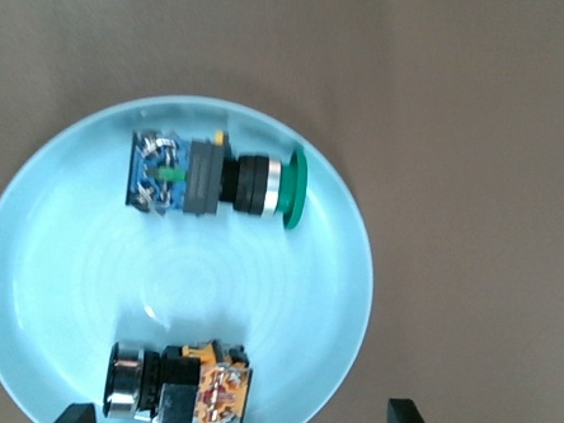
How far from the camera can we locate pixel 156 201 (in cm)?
21.4

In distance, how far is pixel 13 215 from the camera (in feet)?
0.715

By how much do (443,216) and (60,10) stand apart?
21.7 cm

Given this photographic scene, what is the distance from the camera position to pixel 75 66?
22.7cm

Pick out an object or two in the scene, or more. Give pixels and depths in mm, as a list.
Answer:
- switch (179, 389): 224 mm

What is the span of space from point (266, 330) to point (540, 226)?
169mm

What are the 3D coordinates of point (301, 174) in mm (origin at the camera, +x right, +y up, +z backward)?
(9, 16, -220)

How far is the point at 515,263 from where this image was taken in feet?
0.935

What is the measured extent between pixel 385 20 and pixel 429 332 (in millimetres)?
171

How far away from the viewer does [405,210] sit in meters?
0.268

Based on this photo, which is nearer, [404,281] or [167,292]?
[167,292]

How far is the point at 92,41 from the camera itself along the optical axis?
227 mm

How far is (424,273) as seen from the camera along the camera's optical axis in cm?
27.5

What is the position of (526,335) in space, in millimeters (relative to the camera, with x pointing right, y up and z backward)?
(147, -75, -294)

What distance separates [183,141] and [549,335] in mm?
245

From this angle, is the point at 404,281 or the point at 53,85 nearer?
the point at 53,85

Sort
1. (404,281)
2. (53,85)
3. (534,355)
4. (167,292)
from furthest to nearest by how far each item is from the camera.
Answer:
(534,355) → (404,281) → (167,292) → (53,85)

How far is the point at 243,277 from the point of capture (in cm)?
25.5
